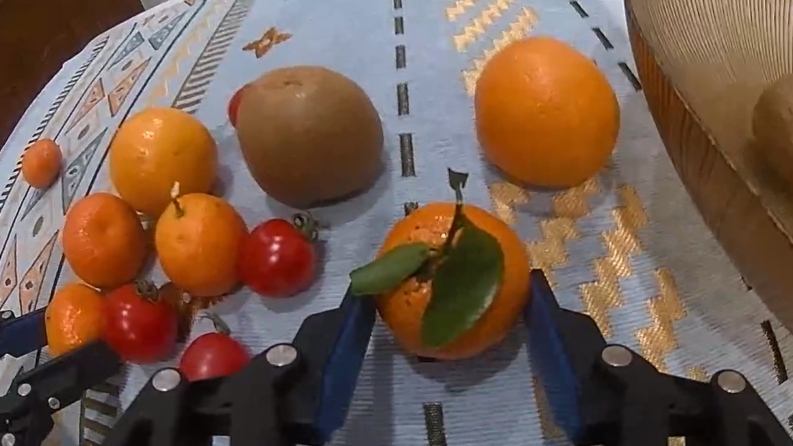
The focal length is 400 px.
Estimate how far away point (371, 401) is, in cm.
11.5
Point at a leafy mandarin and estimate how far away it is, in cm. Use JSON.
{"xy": [452, 280], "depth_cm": 10.0}
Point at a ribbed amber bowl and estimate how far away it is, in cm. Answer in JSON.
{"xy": [705, 63], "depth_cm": 17.4}
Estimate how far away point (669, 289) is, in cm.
12.7
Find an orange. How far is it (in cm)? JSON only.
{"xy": [546, 111], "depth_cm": 12.7}
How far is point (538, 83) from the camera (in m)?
0.128
